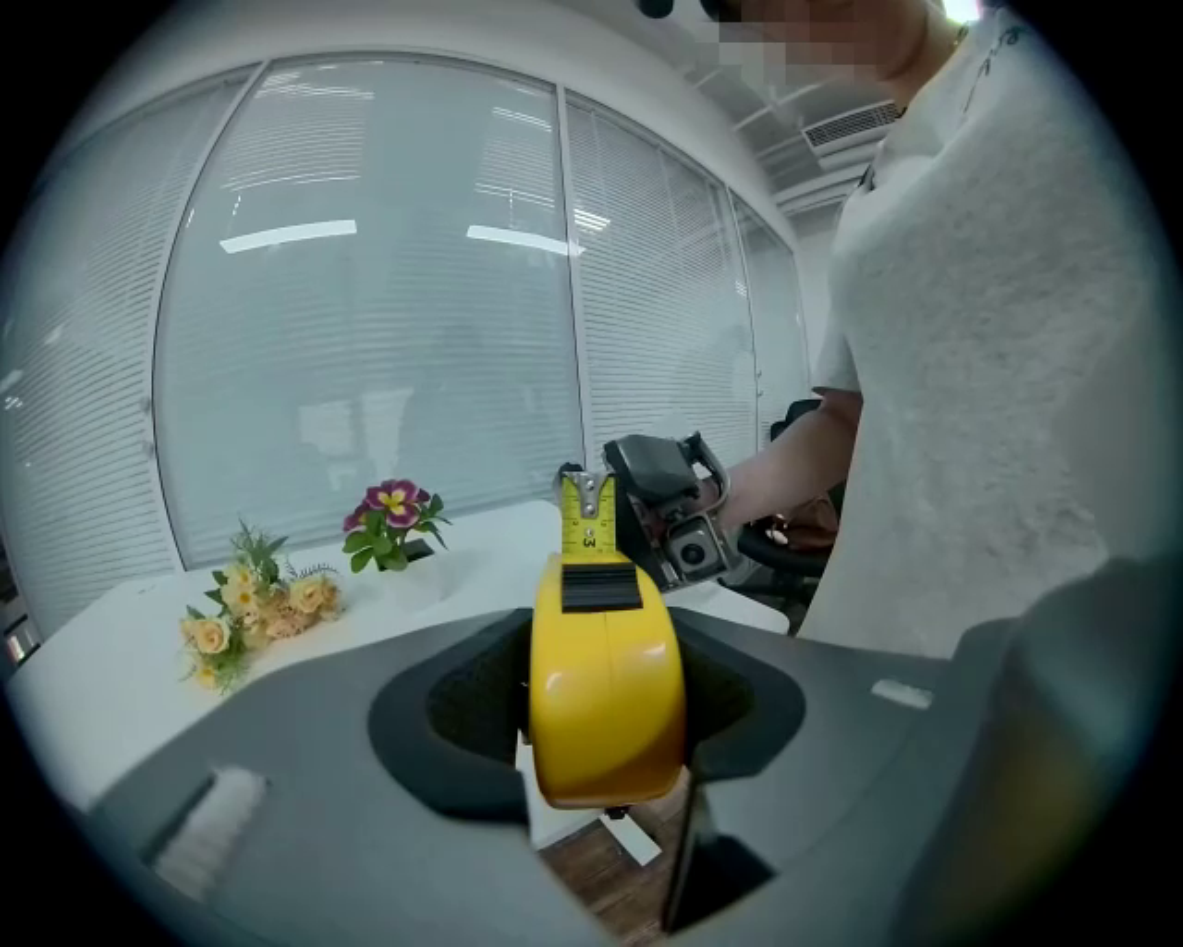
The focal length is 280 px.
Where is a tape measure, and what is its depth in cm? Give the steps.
Position in the image: (588, 494)
Opposite edges: (562, 515), (614, 514)
Apparent size = √((614 - 562)² + (515 - 514)²) = 52 px
Physical size ≈ 2.4 cm
Depth = focal length · physical size / apparent size = 280 · 2.4 / 52 = 12.9 cm
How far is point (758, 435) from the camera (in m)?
1.370
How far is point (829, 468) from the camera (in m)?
0.256
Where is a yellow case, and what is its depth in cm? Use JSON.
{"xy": [605, 672], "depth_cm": 6.9}
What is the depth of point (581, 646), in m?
0.076
